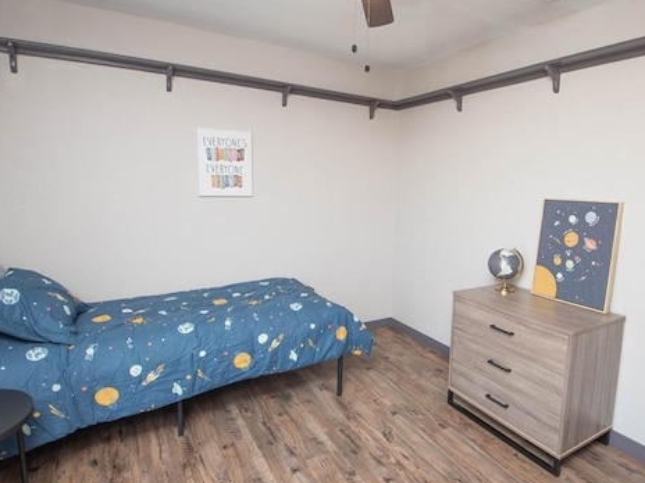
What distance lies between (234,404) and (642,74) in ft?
10.1

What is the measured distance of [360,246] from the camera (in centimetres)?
387

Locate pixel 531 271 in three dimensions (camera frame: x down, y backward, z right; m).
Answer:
(0.20, -2.54, 1.40)

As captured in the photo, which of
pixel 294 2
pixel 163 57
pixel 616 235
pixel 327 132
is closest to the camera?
pixel 616 235

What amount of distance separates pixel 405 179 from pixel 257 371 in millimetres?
2263

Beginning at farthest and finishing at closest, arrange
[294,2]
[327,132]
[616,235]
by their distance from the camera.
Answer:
[327,132]
[294,2]
[616,235]

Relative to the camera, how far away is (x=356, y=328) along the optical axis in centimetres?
278

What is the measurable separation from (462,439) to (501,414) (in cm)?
27

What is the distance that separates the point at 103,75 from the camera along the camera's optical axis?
2.82 meters

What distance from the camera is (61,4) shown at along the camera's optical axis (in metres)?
2.69

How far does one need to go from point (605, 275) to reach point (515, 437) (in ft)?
3.47

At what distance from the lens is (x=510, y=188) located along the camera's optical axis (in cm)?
269

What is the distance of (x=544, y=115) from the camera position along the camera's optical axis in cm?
243

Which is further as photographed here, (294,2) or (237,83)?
(237,83)

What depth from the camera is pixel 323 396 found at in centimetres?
281

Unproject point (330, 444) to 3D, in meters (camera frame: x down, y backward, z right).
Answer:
(1.15, -2.28, 0.05)

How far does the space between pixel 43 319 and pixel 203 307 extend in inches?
32.8

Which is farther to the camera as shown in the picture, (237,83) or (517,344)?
(237,83)

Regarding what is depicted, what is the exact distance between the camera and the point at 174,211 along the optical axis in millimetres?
3109

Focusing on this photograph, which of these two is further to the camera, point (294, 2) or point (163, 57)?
point (163, 57)

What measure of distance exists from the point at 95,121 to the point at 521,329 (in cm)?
295

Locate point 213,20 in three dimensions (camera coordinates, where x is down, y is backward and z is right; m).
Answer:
(-1.52, -2.86, -0.73)

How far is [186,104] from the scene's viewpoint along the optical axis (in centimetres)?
305
